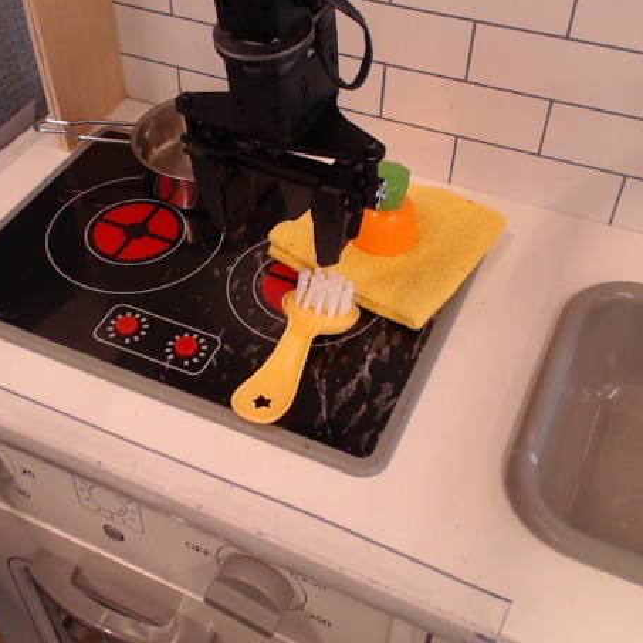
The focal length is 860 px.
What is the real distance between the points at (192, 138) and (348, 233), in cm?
8.6
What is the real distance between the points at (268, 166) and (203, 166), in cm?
3.2
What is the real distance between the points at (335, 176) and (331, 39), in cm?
5.8
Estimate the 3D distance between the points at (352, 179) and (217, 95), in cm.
7.7
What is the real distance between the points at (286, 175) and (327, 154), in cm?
3.3
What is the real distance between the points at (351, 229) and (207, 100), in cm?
8.9
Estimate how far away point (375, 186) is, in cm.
36.7
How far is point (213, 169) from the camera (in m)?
0.396
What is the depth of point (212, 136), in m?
0.395
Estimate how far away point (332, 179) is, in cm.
36.7
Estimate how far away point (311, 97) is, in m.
0.366
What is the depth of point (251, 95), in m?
0.354
